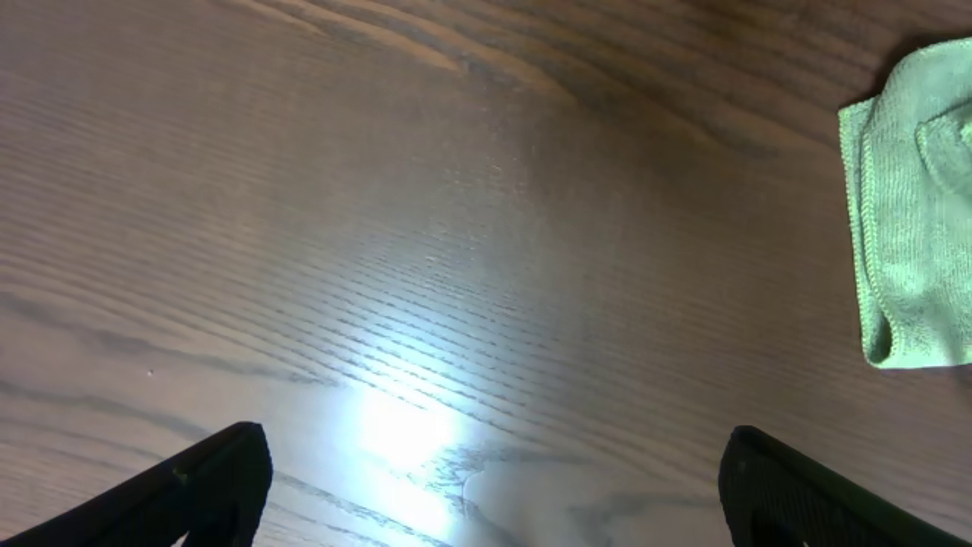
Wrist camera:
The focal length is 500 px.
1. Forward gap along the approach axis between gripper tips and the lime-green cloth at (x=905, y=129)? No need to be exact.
0.17 m
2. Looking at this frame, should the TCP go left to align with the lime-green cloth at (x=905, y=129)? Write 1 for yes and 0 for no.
0
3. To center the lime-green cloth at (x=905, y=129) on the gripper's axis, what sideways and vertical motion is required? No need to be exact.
right: 0.20 m; up: 0.03 m
